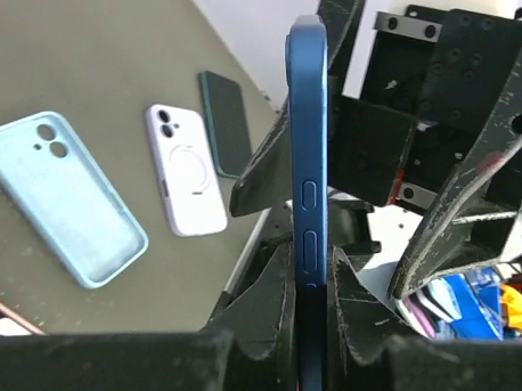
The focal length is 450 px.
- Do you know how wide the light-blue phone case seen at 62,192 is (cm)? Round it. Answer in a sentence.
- The light-blue phone case seen at 62,192 has a width of 8cm.
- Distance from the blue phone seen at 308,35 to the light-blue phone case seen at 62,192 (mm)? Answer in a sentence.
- The blue phone seen at 308,35 lies at a distance from the light-blue phone case seen at 62,192 of about 366mm.
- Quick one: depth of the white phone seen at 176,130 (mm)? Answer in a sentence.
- In this image, the depth of the white phone seen at 176,130 is roughly 505mm.
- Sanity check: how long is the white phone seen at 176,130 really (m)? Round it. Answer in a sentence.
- Taking its longest dimension, the white phone seen at 176,130 measures about 0.15m.
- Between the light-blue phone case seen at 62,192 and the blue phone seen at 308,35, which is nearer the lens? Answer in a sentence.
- Looking at the blue phone seen at 308,35 and the light-blue phone case seen at 62,192, the camera sits closer to the blue phone.
